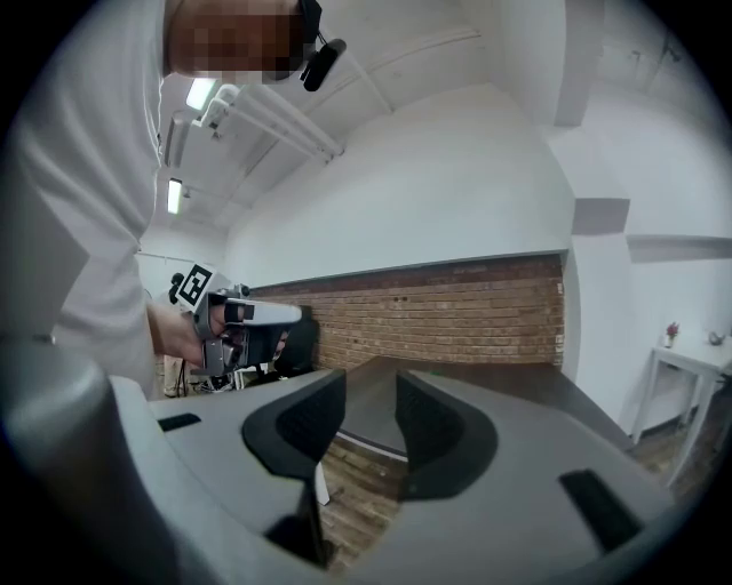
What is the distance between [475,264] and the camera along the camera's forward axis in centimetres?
101.5

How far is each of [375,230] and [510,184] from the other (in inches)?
38.62

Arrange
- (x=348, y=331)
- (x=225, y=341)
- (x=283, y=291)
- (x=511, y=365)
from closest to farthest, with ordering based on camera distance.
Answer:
(x=225, y=341)
(x=511, y=365)
(x=348, y=331)
(x=283, y=291)

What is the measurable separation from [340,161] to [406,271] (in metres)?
1.423

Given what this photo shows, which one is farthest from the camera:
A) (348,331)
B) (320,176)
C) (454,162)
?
(320,176)

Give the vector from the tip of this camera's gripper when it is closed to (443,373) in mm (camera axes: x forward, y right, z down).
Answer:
(780, 425, 441)

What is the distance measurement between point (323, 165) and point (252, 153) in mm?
1173

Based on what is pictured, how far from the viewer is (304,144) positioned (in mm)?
1482

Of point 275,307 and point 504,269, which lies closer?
point 275,307

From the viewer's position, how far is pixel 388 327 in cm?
131.3

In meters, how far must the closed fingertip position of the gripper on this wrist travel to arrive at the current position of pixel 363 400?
0.701

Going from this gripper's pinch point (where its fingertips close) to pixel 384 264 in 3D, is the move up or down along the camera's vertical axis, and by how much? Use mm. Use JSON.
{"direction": "up", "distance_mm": 216}

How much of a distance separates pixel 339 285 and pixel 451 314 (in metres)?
1.024

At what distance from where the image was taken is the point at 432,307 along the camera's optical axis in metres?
1.145

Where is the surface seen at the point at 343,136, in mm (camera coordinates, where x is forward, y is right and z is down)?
(1649, -314, -1791)

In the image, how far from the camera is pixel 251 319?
0.668 ft

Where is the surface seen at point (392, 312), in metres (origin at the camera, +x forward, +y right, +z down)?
(1.305, 0.174, 0.194)

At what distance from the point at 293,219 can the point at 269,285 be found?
93.2cm

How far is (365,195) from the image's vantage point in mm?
1375

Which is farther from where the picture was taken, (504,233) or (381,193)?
(381,193)

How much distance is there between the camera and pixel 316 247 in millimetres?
1659

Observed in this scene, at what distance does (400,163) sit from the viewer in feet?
3.976

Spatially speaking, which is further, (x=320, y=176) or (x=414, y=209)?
(x=320, y=176)

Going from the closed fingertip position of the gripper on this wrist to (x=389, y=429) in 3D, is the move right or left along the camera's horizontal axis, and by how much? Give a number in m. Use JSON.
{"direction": "right", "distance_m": 0.070}

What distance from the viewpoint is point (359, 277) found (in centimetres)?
150.7

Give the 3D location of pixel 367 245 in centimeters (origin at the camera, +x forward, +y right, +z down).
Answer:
(132.2, -1.9, -32.9)

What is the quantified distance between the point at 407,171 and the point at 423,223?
477 mm
